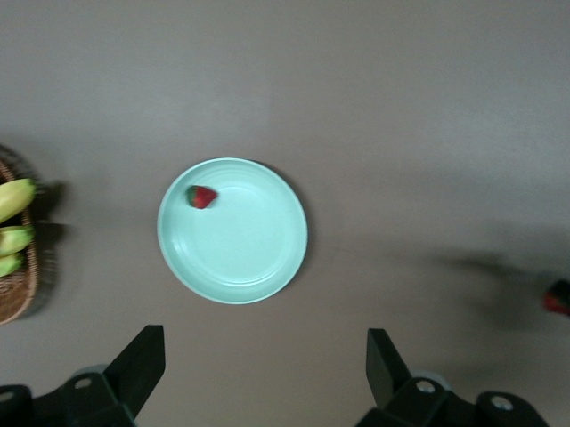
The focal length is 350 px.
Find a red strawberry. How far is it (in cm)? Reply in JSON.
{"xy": [200, 196], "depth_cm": 44.3}
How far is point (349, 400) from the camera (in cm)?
51.7
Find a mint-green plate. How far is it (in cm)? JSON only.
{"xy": [236, 251], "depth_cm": 47.9}
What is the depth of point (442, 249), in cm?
45.6
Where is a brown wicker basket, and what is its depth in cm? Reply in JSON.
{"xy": [19, 286], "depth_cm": 51.9}
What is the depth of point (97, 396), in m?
0.097
